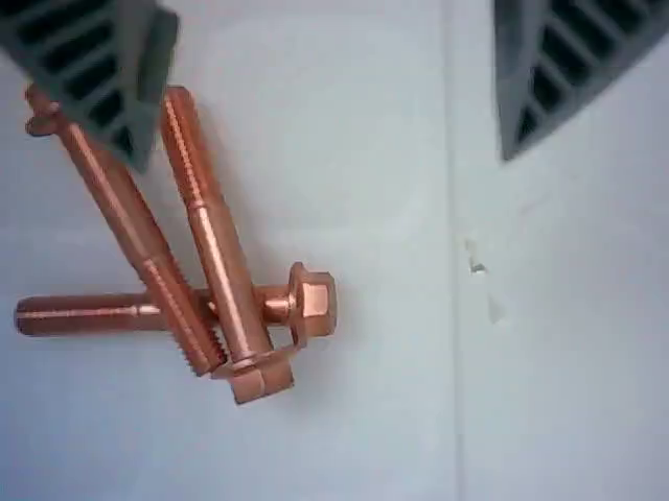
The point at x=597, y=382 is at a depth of 23 cm.
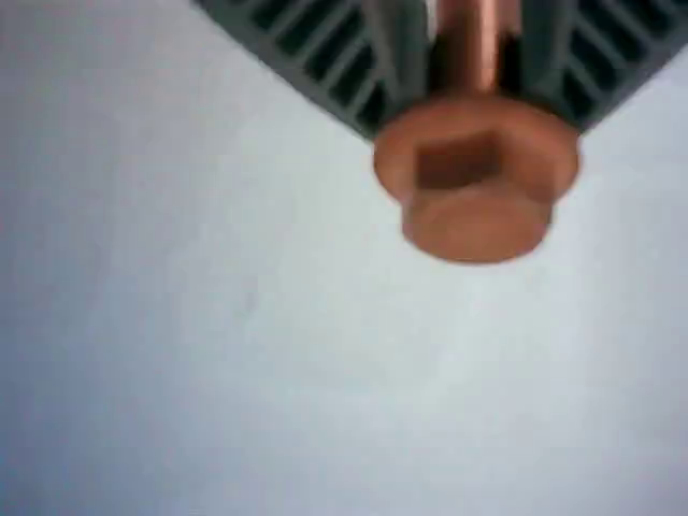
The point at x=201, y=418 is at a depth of 24 cm.
